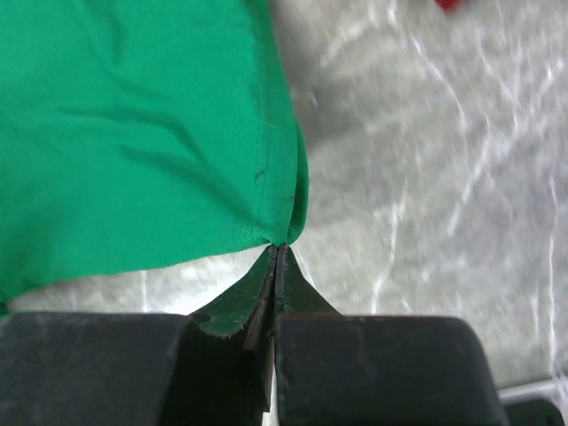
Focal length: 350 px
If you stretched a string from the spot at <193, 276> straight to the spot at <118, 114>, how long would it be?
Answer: about 166 mm
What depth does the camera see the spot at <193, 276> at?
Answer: about 325 mm
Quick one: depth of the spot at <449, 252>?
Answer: about 289 mm
